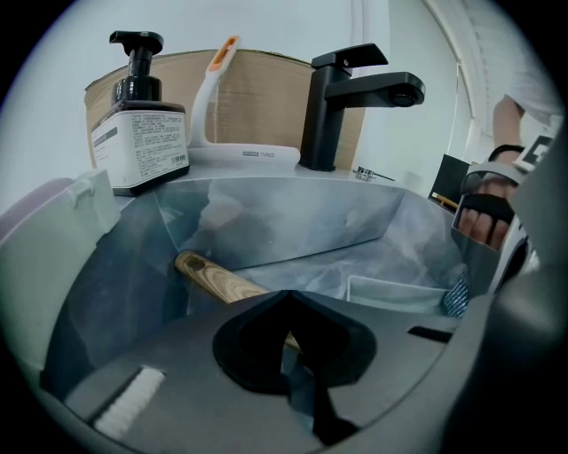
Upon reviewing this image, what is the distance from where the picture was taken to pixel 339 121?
154 mm

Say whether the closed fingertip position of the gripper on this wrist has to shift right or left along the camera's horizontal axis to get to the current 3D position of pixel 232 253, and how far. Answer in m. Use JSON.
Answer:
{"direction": "left", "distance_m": 0.074}

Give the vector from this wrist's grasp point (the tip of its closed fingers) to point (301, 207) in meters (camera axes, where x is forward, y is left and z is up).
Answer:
(0.048, -0.011, 0.076)

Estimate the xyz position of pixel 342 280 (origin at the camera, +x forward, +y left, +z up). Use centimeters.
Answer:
(18.7, -8.7, -8.3)

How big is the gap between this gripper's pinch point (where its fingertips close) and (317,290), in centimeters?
8.0

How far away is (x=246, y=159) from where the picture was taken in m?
0.14

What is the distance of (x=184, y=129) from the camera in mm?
89

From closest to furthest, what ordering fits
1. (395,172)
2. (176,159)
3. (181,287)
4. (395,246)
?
1. (176,159)
2. (181,287)
3. (395,246)
4. (395,172)

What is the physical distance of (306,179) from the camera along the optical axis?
139 mm

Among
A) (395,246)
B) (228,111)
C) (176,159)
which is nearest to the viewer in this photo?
(176,159)

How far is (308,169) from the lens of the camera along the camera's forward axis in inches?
6.92

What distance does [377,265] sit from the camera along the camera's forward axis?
8.54 inches

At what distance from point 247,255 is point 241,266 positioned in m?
0.02

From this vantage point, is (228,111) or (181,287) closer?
(181,287)

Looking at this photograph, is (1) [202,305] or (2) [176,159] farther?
(1) [202,305]

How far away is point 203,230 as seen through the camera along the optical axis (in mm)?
131

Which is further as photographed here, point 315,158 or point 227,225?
point 315,158

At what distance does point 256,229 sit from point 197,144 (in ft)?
0.40

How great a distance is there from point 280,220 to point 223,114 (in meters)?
0.21

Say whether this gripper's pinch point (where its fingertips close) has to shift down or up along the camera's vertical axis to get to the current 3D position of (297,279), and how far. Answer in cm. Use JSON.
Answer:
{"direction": "down", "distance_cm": 2.3}

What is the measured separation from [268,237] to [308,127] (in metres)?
0.17

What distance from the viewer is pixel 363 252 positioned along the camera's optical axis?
0.799 feet

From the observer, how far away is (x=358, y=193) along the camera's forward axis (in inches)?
7.07

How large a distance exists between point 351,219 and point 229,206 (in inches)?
7.24

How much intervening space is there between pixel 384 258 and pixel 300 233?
0.20 metres

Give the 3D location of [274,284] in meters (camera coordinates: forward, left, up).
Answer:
(0.174, 0.014, -0.079)

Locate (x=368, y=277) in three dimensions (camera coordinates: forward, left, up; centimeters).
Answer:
(19.3, -13.9, -8.6)
